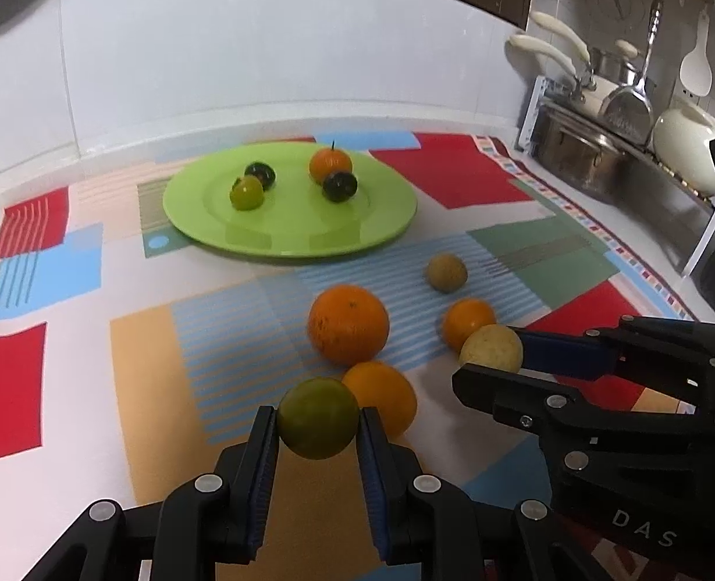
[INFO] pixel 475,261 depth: 0.286 m
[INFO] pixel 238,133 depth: 0.368 m
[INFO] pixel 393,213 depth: 0.292 m
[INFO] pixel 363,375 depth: 0.151 m
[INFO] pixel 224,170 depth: 0.323 m
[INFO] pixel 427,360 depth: 0.199 m
